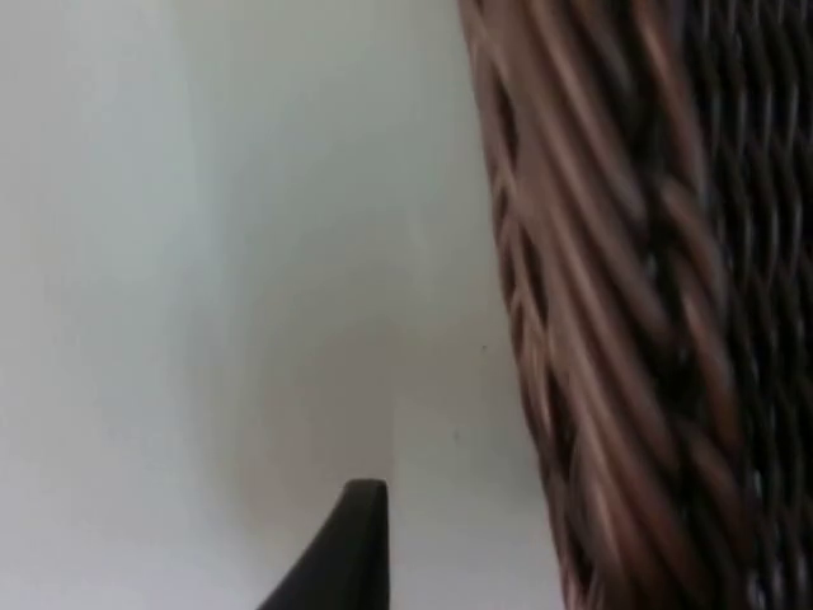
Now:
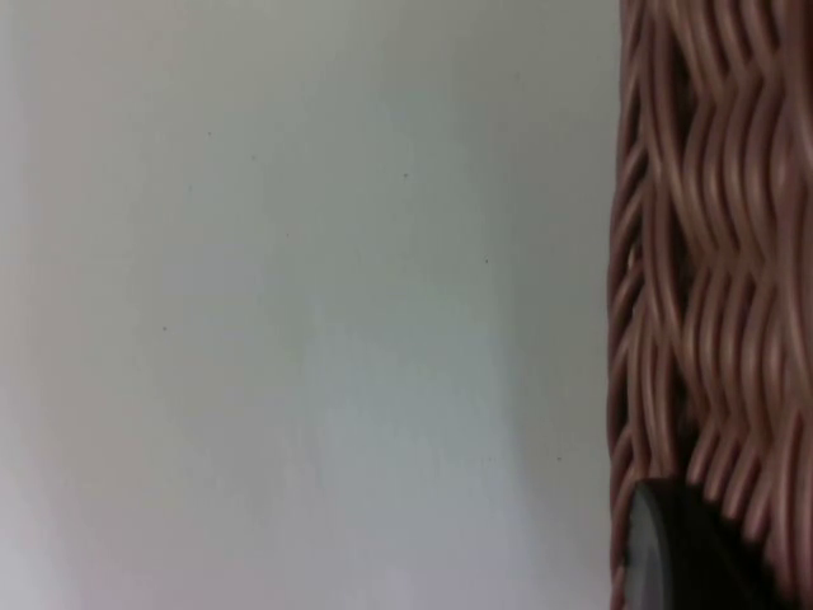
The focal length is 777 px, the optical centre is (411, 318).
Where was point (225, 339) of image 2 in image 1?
out of view
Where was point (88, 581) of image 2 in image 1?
out of view
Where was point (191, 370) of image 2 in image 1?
out of view
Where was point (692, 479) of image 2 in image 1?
moved
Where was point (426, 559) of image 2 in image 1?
out of view
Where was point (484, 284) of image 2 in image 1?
out of view
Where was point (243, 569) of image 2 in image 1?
out of view
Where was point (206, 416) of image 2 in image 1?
out of view
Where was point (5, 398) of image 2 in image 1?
out of view
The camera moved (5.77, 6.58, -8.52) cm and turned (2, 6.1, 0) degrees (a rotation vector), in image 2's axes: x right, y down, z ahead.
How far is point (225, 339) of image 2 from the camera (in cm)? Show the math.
Same point in image 1: out of view, so can't triangulate
Estimated depth ≈ 23.5 cm
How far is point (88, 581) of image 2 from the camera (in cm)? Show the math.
Same point in image 1: out of view, so can't triangulate
Estimated depth ≈ 22.0 cm
